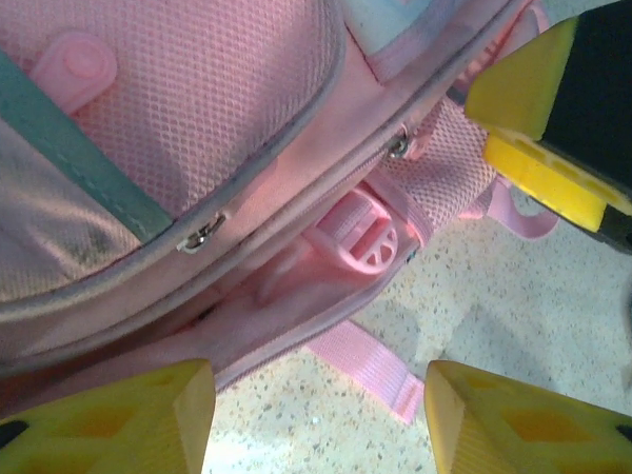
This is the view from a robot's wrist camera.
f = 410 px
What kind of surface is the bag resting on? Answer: It is on a pale, speckled surface that looks like terrazzo.
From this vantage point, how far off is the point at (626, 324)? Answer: Depth: 39.8 cm.
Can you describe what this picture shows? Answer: A close view of a mostly pink bag with zippers, straps and a plastic buckle, with yellow and black gripper parts around the edges of the picture.
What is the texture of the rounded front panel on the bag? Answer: It has a mesh-like texture with lots of tiny holes or dimples.
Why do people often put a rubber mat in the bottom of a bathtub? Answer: It gives their feet some grip so they are less likely to slip.
